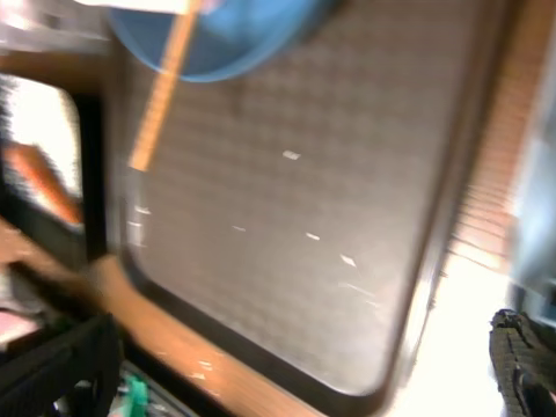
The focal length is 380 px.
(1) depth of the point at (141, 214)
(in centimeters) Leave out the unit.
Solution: 37.1
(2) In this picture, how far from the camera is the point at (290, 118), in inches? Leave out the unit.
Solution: 9.7
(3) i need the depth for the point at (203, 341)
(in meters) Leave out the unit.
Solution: 0.359
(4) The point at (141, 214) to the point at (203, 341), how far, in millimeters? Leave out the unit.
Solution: 134
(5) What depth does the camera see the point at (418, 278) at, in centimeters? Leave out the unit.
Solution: 21.5
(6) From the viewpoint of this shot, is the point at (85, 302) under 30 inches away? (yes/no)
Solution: yes
